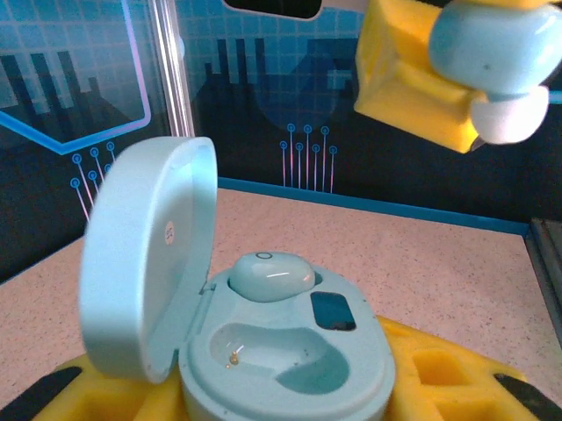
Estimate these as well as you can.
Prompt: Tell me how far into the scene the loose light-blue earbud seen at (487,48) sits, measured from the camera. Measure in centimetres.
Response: 5.3

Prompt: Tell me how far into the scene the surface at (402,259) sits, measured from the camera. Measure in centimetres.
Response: 50.9

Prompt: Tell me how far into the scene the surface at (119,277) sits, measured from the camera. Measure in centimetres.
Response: 4.3

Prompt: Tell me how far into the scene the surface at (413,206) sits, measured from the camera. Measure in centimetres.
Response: 66.9

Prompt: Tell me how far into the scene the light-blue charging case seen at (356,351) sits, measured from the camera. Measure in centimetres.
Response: 5.9

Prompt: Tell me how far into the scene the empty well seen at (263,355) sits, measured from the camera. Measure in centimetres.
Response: 6.1

